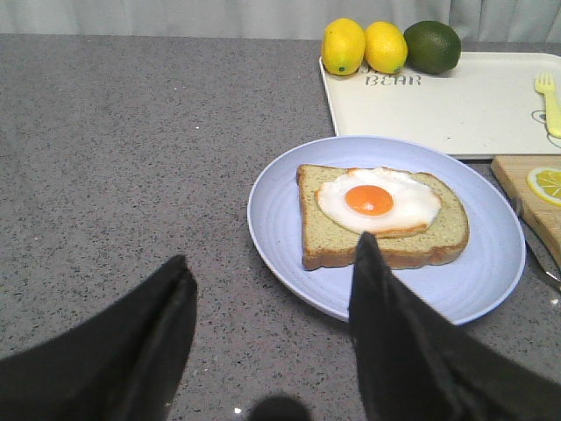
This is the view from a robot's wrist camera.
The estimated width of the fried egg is 105 mm.
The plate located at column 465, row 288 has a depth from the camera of 334 mm.
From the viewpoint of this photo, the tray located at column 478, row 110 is 553 mm away.
